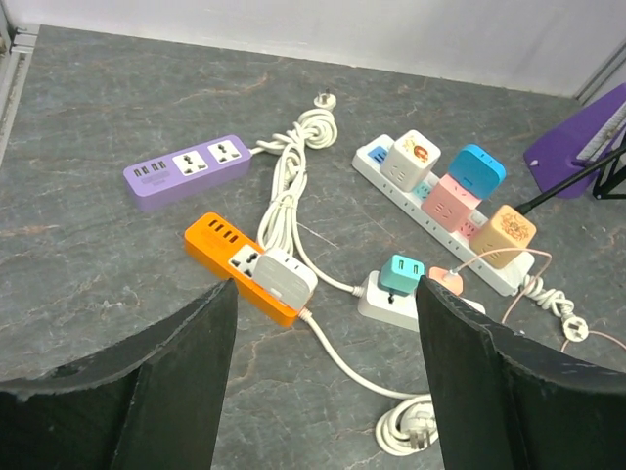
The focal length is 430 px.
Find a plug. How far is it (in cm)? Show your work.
Pixel: (285, 276)
Edges: (257, 259), (310, 295)
Size in pixels = √((310 - 257)² + (295 - 259)²) = 64 px
Actual size ≈ 6.7 cm
Depth = focal length · actual size / size in pixels = 430 · 6.7 / 64 = 45.0 cm
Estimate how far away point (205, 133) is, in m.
0.611
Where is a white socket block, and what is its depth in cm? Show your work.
Pixel: (414, 154)
Edges: (390, 180), (425, 138)
Size in pixels = √((425 - 390)² + (180 - 138)²) = 55 px
Actual size ≈ 7.6 cm
Depth = focal length · actual size / size in pixels = 430 · 7.6 / 55 = 59.4 cm
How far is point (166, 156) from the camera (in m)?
0.530
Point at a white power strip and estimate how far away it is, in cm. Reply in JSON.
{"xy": [504, 279], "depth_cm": 57.8}
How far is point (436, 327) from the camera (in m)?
0.122
